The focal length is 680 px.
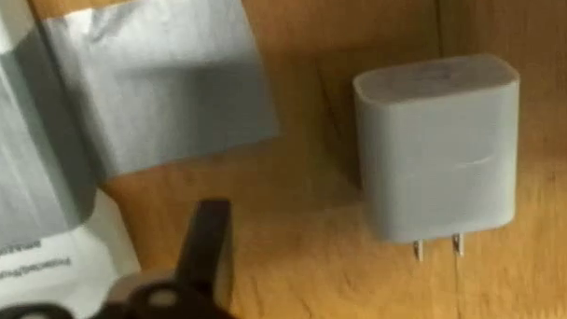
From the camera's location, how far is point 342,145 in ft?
0.702

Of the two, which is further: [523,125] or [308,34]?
[523,125]

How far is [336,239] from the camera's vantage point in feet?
0.751

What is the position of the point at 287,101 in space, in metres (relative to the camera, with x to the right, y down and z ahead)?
(0.001, -0.017, 0.206)

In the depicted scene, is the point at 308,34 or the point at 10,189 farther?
the point at 308,34

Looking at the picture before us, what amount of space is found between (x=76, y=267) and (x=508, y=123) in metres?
0.119

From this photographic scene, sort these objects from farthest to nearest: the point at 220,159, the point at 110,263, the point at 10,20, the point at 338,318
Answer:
the point at 338,318 → the point at 220,159 → the point at 110,263 → the point at 10,20

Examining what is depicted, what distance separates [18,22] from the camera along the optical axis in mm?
171

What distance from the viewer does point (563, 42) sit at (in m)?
0.208

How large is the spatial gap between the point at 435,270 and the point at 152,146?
0.107 meters

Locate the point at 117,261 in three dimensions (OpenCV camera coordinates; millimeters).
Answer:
(-46, 29, 193)

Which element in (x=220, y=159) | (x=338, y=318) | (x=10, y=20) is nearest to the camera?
(x=10, y=20)

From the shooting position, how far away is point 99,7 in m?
0.189

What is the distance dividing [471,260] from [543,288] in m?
0.033

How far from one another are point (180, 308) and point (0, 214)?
0.085m

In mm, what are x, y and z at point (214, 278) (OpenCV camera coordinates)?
(-13, 22, 127)

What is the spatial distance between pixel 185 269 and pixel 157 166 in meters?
0.088

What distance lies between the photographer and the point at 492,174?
0.178 m

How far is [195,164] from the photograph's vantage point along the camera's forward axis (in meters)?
0.211

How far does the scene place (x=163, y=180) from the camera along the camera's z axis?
8.35 inches

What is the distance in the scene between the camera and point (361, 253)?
0.232 m

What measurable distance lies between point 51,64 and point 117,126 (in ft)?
0.080

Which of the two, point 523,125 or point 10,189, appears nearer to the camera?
point 10,189
